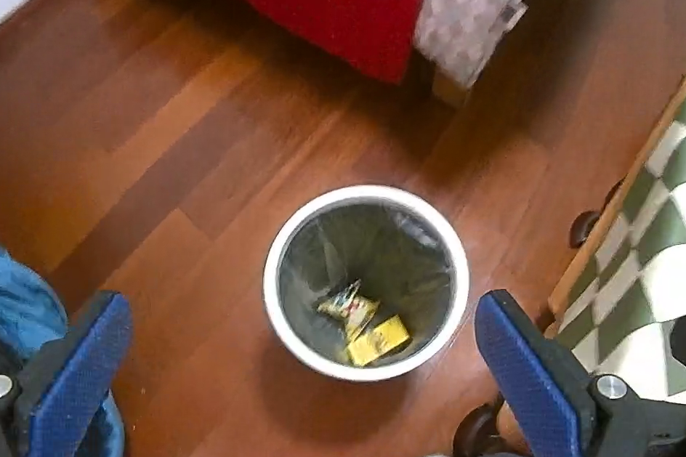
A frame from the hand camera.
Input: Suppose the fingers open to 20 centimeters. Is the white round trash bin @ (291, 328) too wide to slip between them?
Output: Yes
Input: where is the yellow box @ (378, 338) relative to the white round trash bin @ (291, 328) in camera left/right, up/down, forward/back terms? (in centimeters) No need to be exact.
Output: Right by 14 centimeters / down by 9 centimeters / forward by 17 centimeters
